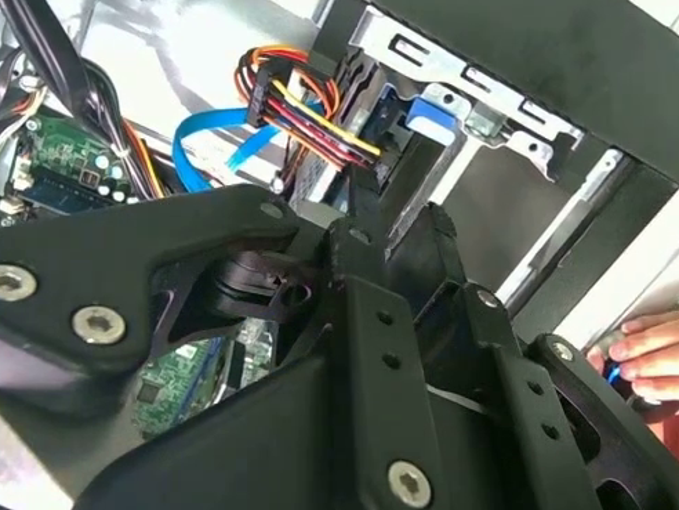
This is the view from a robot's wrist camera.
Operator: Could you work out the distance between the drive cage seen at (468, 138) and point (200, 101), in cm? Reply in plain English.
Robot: They're about 20.3 centimetres apart.
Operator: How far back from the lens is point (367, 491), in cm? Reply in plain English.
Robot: Point (367, 491) sits about 6.0 centimetres away.
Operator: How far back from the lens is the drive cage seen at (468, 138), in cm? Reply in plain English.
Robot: Around 19.0 centimetres.
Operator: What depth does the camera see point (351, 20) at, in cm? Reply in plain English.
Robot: Close to 15.6 centimetres.
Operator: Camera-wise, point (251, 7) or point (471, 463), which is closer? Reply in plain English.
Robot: Point (471, 463) is in front.
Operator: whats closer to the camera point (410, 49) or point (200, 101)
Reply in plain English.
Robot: Closer: point (410, 49)
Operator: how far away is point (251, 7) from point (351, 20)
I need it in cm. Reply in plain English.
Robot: I get 17.8 centimetres.
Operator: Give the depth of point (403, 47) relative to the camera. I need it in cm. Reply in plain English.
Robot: Its depth is about 16.1 centimetres.
